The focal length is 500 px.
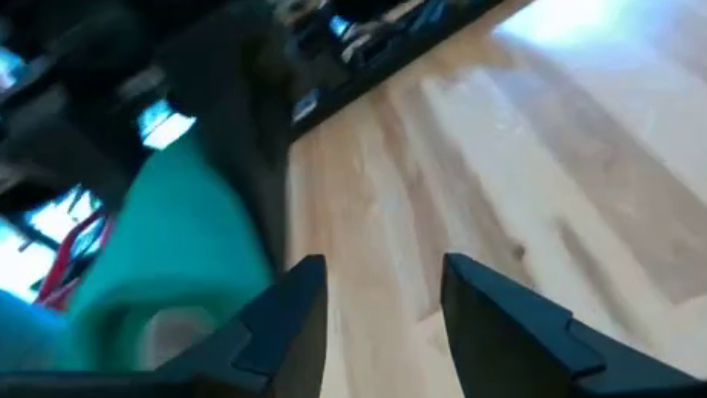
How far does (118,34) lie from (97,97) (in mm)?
22

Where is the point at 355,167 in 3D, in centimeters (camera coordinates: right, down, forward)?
(0.2, -3.0, 47.6)

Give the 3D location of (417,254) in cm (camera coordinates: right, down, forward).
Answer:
(4.6, 4.1, 36.3)

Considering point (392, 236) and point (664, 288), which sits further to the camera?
point (392, 236)

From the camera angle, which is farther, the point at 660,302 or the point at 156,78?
the point at 660,302

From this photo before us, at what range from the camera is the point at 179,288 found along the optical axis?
0.116m

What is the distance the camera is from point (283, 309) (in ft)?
0.256

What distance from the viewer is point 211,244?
0.126 meters

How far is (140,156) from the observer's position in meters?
0.153

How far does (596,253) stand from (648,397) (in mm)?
264

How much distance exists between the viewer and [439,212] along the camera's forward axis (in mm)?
376

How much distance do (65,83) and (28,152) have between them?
0.023m

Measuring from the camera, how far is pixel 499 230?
33.4 cm

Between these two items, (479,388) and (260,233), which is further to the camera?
(260,233)

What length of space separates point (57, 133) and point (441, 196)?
29.1 centimetres

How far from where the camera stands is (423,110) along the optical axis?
0.470 meters

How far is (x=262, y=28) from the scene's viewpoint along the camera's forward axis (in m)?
0.135

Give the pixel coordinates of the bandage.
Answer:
(167, 285)
